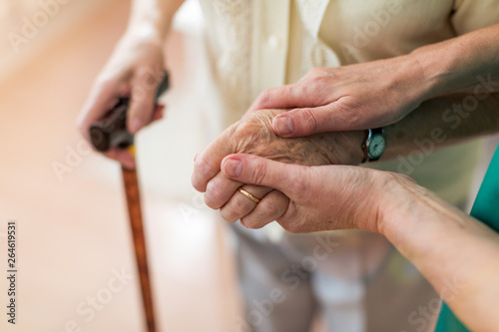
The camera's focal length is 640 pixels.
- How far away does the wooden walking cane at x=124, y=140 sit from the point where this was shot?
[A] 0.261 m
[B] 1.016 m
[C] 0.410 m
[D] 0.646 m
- [D] 0.646 m
